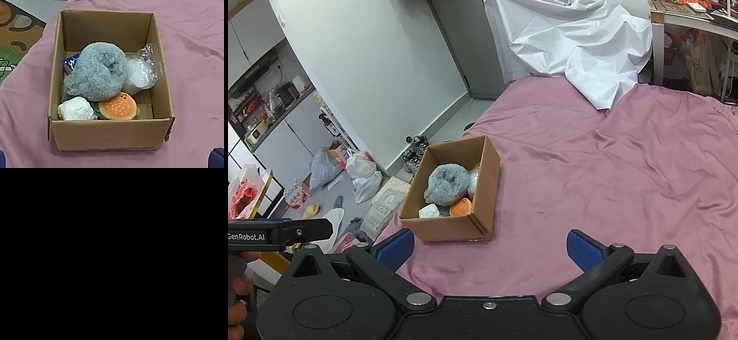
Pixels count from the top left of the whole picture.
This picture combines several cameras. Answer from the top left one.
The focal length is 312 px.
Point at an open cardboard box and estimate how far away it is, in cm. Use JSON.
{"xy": [106, 136], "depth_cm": 40.2}
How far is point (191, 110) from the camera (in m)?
0.492
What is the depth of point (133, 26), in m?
0.513
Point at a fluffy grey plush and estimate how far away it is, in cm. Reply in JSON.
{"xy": [96, 72], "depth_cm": 42.9}
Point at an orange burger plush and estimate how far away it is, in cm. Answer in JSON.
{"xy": [117, 107], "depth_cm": 45.1}
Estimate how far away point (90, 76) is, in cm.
42.7
